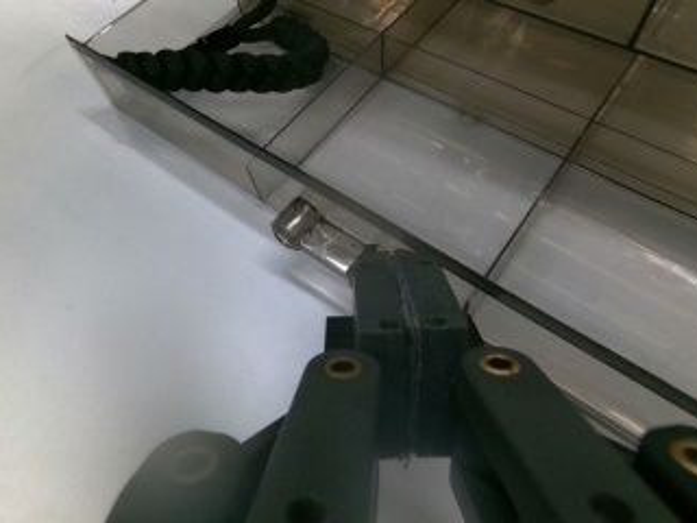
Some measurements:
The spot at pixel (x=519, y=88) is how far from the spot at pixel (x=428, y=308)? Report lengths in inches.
4.5
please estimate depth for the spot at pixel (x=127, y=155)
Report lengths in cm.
16.2
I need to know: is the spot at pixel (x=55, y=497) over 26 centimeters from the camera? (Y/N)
N
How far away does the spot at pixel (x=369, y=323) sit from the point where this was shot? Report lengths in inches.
3.0
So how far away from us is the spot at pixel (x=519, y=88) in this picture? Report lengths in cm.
16.0
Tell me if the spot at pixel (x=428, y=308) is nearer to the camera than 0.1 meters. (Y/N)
Y
